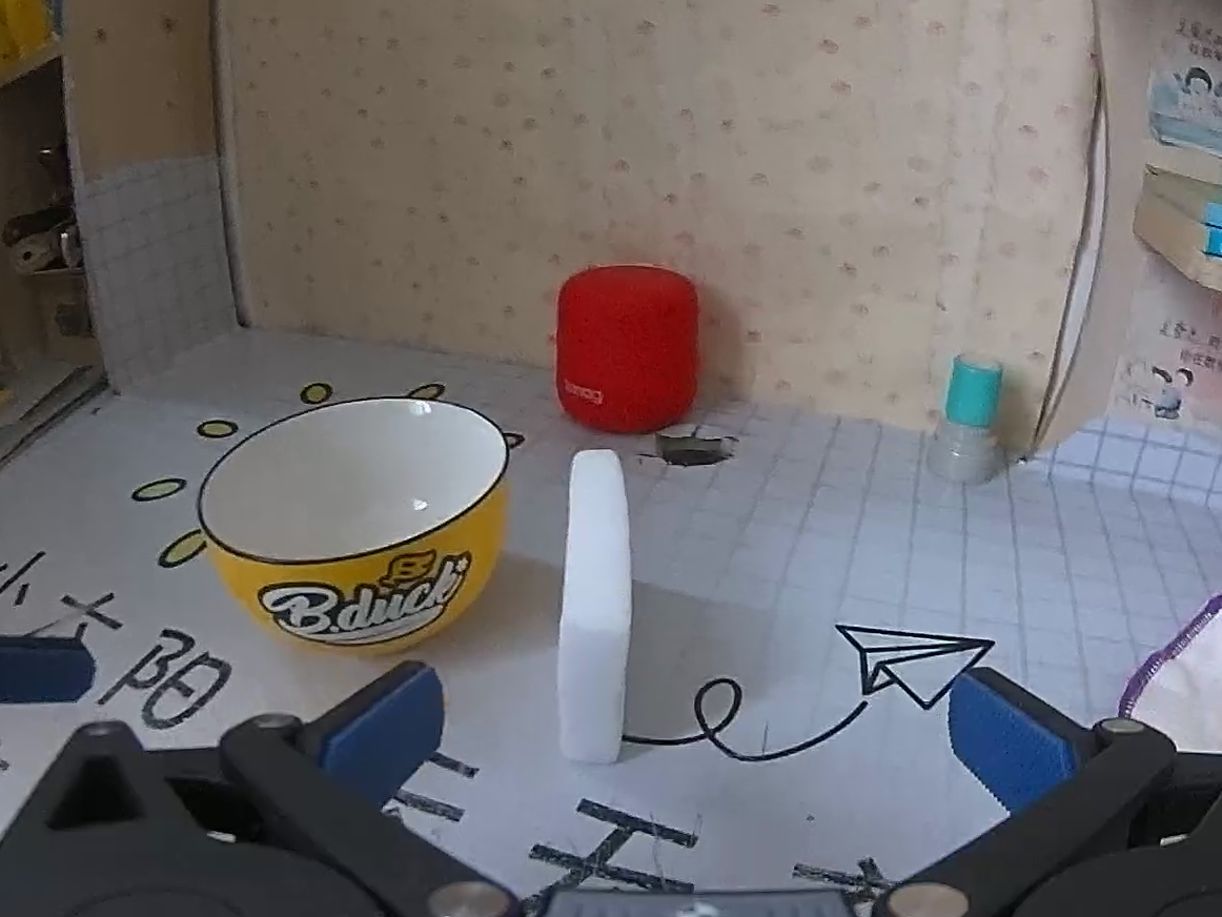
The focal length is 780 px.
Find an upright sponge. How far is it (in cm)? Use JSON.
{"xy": [595, 599], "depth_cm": 21.9}
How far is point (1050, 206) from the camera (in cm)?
36.0
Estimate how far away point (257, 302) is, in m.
0.560
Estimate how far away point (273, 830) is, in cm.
6.8
